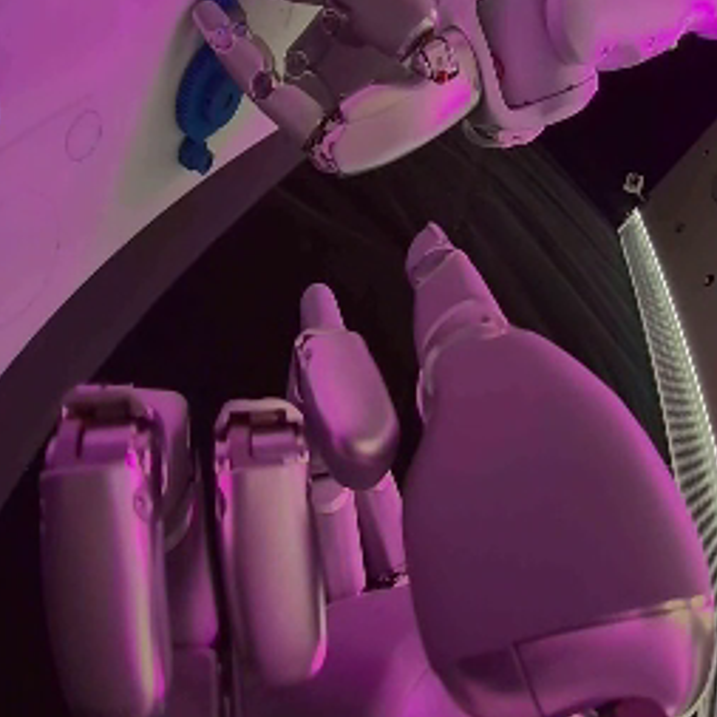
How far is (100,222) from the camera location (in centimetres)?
21.4

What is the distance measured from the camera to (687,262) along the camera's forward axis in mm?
1791

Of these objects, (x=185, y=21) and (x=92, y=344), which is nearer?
(x=185, y=21)

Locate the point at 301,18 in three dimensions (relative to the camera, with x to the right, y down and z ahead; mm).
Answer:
(-59, -238, 288)

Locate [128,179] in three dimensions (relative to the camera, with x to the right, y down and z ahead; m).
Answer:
(-0.152, -0.091, 0.219)

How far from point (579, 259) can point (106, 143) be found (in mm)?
2035

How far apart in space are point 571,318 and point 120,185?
5.045ft

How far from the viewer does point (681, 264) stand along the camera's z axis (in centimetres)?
183.5

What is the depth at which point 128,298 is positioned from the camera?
304 millimetres

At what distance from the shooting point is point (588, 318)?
1.488 m

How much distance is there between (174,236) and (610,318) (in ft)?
6.431

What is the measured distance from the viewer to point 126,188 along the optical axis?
221mm

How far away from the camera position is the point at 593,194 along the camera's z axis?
250.5 cm

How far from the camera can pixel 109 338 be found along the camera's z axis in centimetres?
30.0

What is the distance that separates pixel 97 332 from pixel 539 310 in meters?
1.306

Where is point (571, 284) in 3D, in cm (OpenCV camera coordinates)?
(94.1, -27.0, 151.7)

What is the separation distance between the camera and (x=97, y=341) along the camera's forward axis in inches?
11.18

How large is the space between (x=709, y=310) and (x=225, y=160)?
237.5 centimetres

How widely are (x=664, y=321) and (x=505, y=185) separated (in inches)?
51.64
